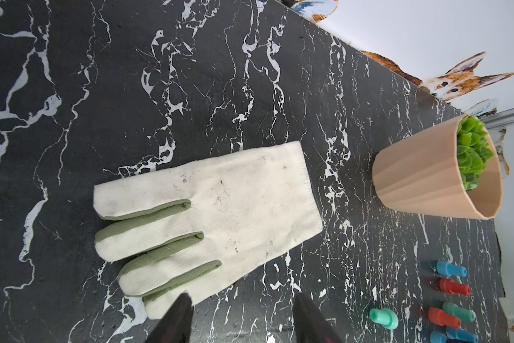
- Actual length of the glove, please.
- about 25.7 centimetres
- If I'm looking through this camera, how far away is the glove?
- about 23.4 centimetres
